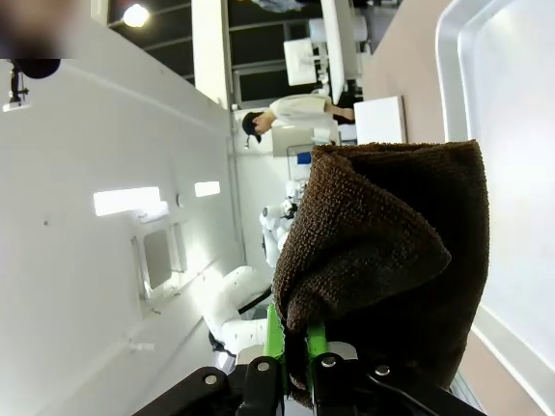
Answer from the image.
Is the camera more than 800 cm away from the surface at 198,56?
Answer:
no
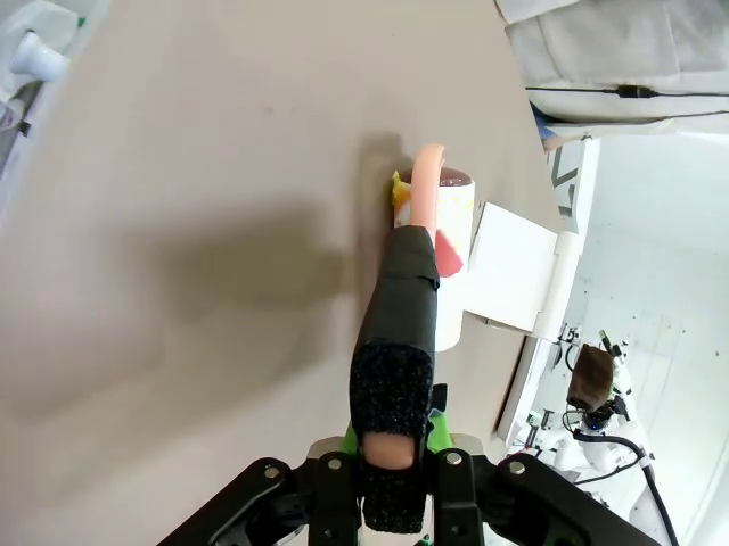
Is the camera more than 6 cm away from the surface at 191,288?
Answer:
yes
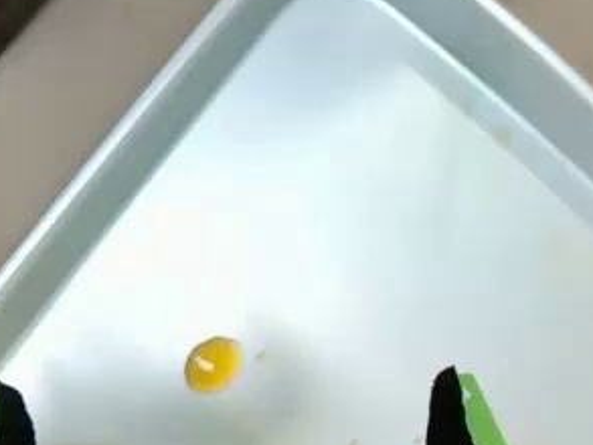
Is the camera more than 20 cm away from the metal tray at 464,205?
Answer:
yes
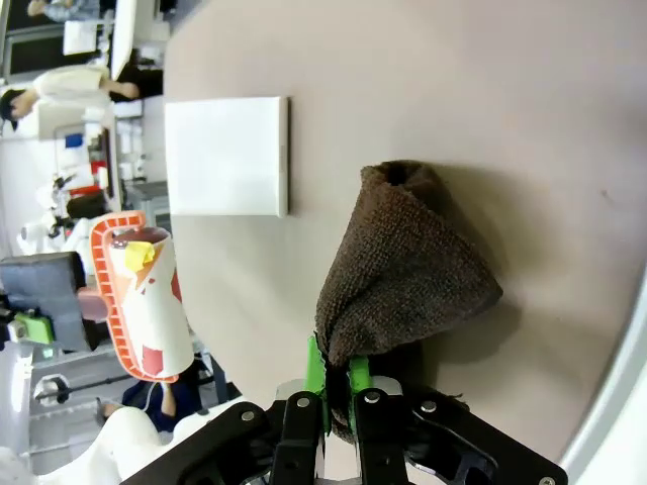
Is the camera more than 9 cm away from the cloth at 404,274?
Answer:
yes
